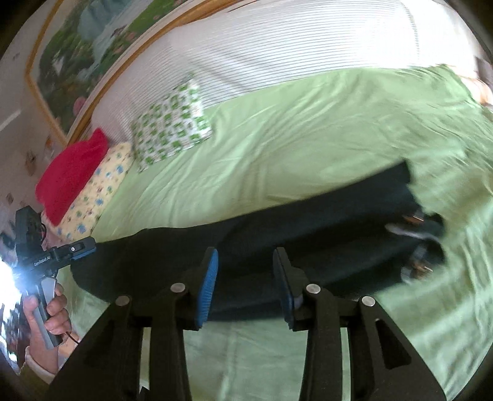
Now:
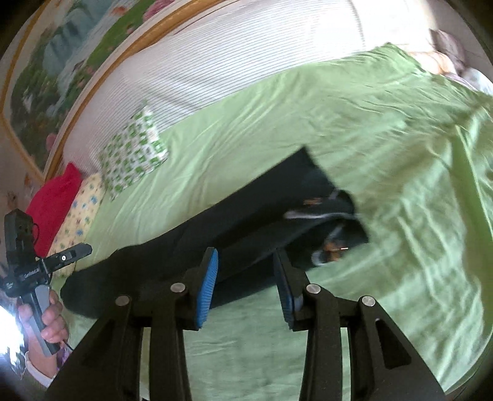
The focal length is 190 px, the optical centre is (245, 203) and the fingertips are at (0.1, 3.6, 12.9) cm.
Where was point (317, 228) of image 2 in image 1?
[409, 245]
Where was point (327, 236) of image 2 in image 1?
[412, 254]
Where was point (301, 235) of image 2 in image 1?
[397, 250]
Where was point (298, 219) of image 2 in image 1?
[404, 235]
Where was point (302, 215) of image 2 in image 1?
[407, 232]
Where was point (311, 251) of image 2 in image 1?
[400, 267]
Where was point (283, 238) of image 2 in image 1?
[381, 251]
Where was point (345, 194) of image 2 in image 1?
[439, 217]
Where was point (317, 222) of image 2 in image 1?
[415, 241]
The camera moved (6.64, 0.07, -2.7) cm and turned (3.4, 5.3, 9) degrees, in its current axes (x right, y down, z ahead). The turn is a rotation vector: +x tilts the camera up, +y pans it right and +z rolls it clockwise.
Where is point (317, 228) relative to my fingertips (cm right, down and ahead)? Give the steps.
Match in image 1: (409, 245)
Lens distortion: too large to triangulate
Estimated depth ≈ 14.2 cm
Right of the camera ≈ 5.8 cm
Down from the camera ≈ 2.0 cm
Offset = (right, down, depth) - fingertips = (5.8, 2.0, 14.2) - (0.1, 3.6, 12.9) = (5.7, -1.6, 1.3) cm
Between the fingers? no
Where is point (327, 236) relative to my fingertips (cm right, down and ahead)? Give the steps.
Match in image 1: (412, 254)
Lens distortion: too large to triangulate
Estimated depth ≈ 13.8 cm
Right of the camera ≈ 6.4 cm
Down from the camera ≈ 2.6 cm
Offset = (right, down, depth) - fingertips = (6.4, 2.6, 13.8) - (0.1, 3.6, 12.9) = (6.3, -1.0, 0.9) cm
Between the fingers? no
